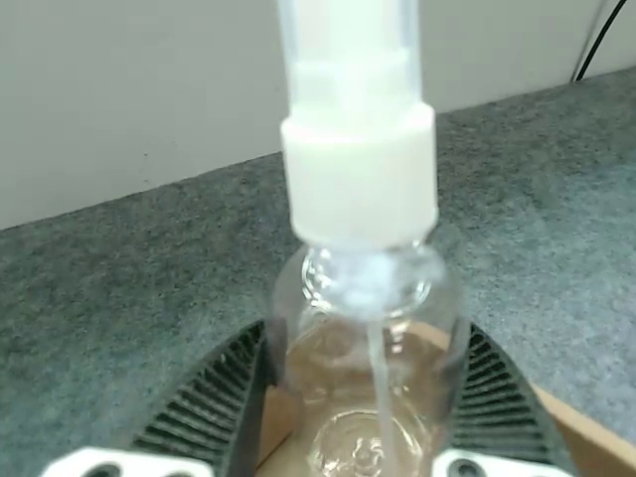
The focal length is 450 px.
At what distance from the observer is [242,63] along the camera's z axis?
0.839 ft

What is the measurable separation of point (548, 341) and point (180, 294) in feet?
0.555

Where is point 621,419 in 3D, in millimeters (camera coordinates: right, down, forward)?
(106, 66, 162)

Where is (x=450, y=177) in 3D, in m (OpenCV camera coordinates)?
(0.073, -0.037, 0.272)

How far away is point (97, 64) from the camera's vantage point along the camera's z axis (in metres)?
0.231

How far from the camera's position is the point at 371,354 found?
10.0cm

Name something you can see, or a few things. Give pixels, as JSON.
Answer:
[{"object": "clear bottle", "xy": [360, 382]}]

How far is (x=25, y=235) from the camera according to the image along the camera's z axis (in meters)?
0.260

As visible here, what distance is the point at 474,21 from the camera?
0.284 m

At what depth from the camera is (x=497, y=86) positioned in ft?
1.066

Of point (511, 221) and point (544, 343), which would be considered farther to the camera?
point (511, 221)

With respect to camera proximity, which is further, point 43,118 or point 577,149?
point 577,149

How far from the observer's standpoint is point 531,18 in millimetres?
296

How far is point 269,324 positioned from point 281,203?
0.528ft

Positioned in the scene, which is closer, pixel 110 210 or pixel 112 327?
pixel 112 327

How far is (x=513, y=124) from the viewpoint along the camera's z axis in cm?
30.7

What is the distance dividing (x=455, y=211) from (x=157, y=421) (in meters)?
0.203

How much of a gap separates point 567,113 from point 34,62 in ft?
1.061
